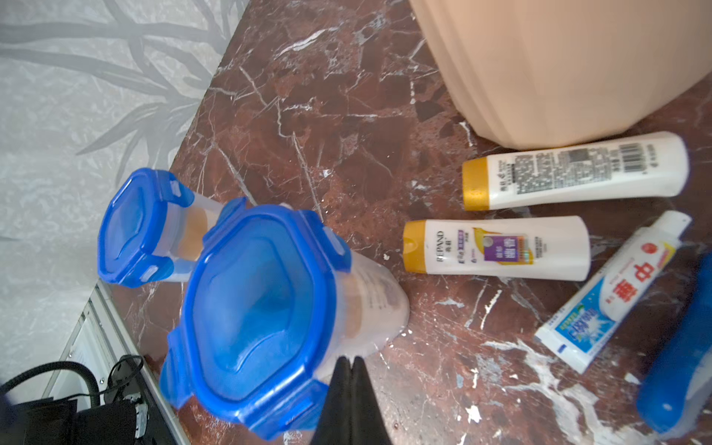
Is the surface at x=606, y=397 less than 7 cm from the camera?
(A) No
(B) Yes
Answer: (A) No
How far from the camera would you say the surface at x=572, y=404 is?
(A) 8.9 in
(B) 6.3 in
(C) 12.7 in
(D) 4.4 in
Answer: (B) 6.3 in
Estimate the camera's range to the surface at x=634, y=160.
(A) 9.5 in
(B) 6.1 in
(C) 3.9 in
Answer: (B) 6.1 in
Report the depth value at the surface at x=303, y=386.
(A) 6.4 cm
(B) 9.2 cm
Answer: (B) 9.2 cm
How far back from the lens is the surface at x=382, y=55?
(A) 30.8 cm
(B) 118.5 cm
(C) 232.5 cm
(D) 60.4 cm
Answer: (A) 30.8 cm
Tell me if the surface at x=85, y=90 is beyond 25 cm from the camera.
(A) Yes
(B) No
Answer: (A) Yes
